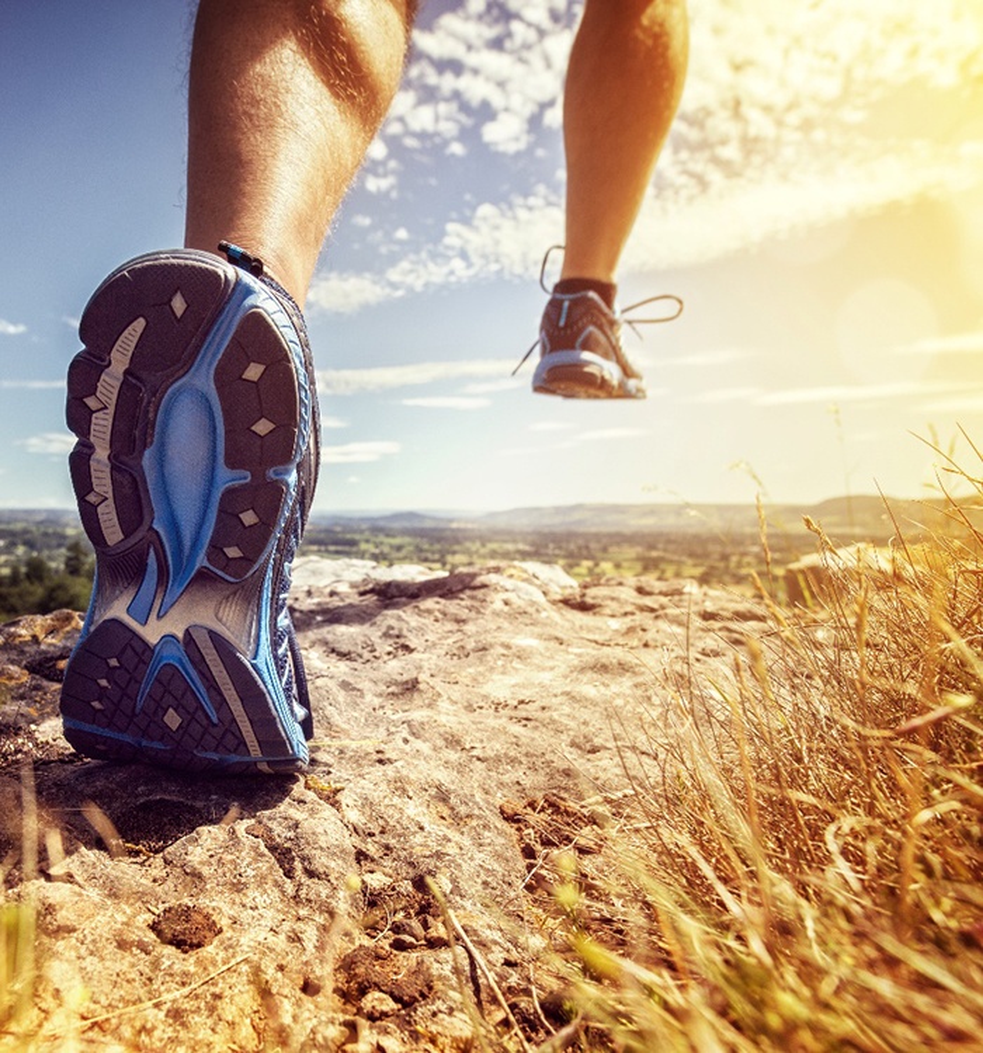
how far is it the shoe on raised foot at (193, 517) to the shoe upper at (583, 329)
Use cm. approx. 53.2 centimeters
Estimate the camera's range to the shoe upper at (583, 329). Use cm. approx. 89.0 centimeters
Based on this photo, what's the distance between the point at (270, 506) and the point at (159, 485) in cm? approx. 5.7 centimeters
